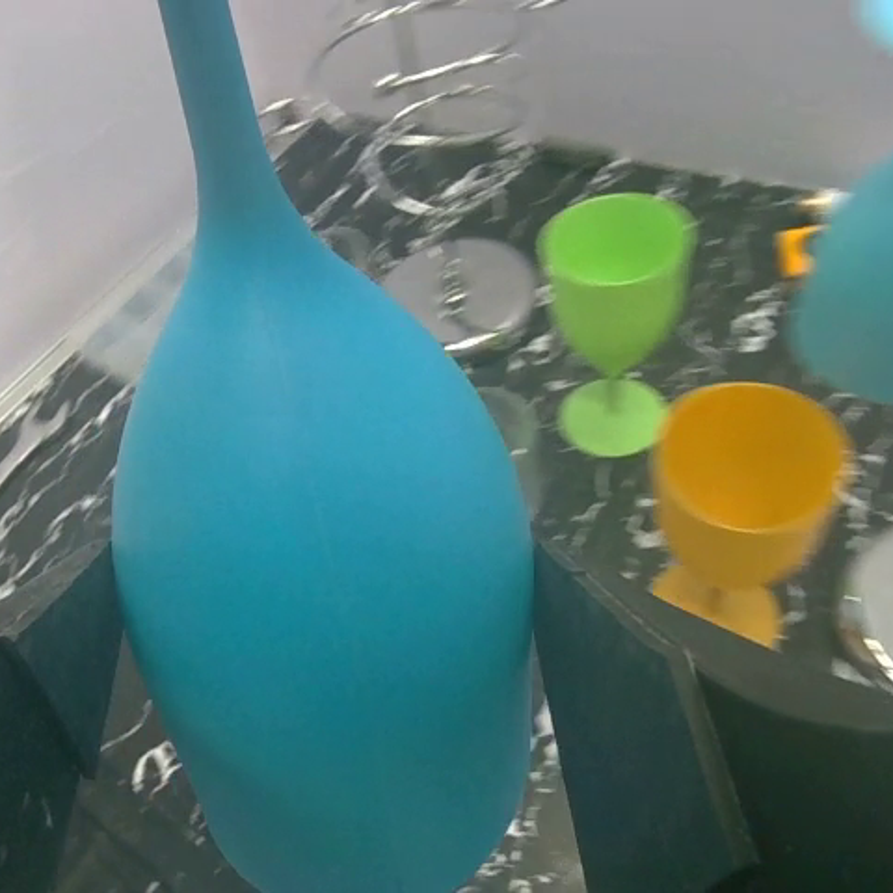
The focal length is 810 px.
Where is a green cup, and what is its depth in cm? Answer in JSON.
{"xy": [616, 242], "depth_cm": 50.9}
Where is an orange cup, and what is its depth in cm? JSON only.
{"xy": [754, 445], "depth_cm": 39.9}
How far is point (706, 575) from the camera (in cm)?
39.5
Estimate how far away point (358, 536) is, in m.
0.107
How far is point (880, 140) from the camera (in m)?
0.641
